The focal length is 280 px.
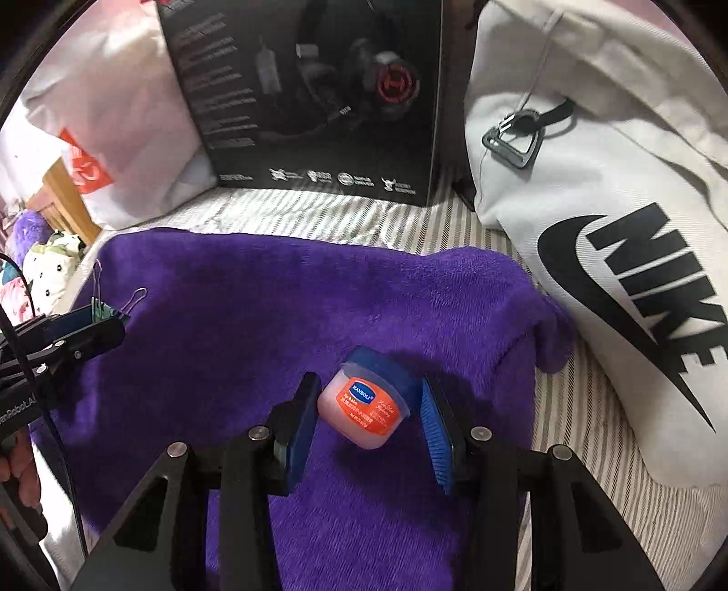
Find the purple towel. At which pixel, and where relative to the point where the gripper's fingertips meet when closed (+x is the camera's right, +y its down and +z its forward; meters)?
[282, 309], offset (-0.051, -0.036, 0.026)

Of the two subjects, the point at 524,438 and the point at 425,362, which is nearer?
the point at 524,438

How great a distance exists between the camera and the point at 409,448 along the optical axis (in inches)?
4.58

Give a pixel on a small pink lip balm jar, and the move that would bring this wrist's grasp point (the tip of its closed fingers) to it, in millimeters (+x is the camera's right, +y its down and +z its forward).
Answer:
[364, 407], offset (-3, 1, -27)

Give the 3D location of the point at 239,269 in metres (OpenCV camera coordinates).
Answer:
(-0.079, -0.024, 0.155)

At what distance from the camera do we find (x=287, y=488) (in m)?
0.064

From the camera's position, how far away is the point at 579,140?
0.092 m

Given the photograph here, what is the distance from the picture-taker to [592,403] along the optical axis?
12.1 centimetres

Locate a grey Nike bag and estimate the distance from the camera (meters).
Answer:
[605,237], 0.091 meters

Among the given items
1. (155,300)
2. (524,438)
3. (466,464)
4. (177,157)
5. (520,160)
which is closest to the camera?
(466,464)

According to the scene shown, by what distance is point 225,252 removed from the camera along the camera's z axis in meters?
0.151

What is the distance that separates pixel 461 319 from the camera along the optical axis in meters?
0.129

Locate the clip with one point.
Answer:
(103, 312)

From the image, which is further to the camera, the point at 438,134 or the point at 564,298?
the point at 438,134

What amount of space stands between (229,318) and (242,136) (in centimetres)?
15.3

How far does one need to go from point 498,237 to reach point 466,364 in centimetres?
11.2

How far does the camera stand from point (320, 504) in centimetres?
10.4

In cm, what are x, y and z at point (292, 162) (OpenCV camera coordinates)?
(-6.3, -11.9, 20.0)

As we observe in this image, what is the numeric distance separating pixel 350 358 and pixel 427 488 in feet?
0.231

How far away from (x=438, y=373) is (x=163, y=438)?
6.42 inches

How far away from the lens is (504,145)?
0.123m
